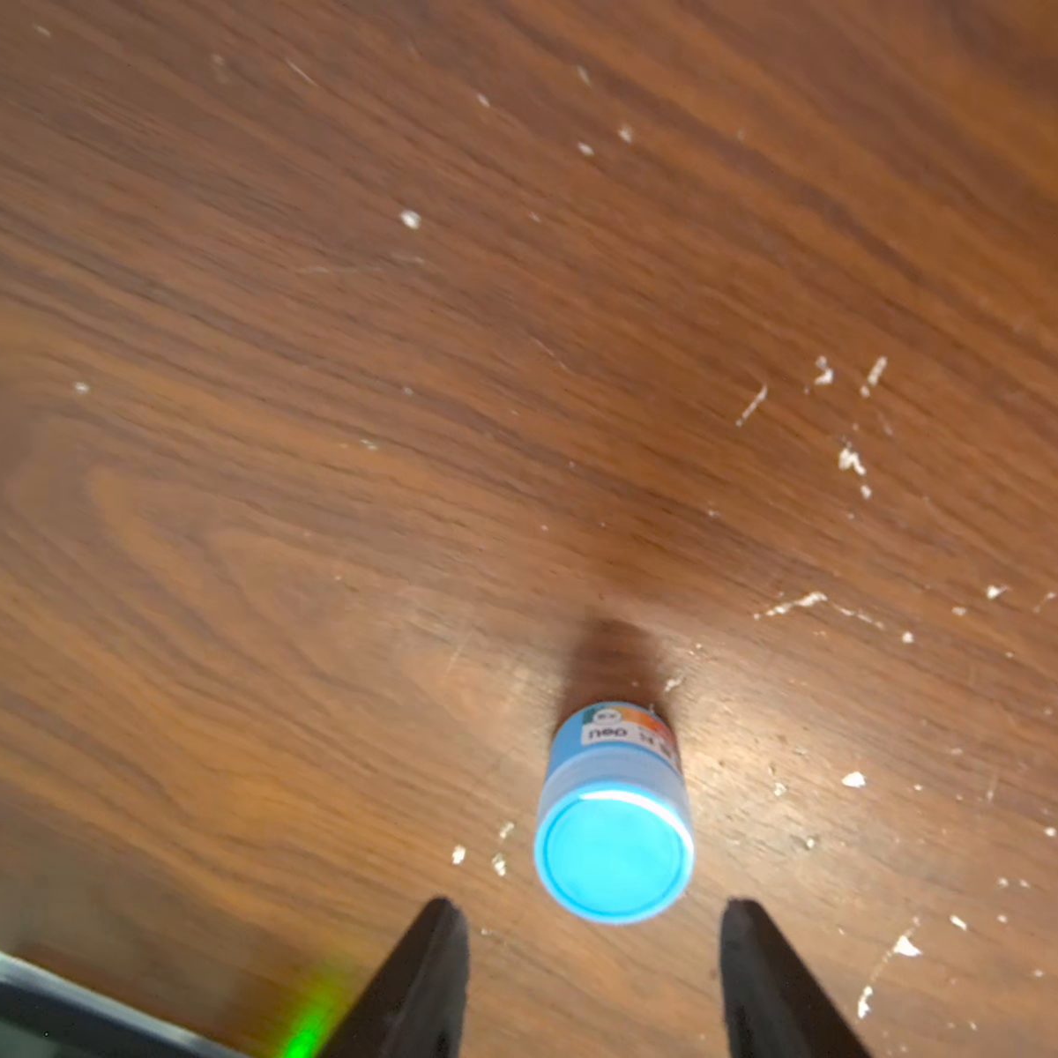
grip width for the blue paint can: 3 cm
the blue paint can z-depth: 12 cm
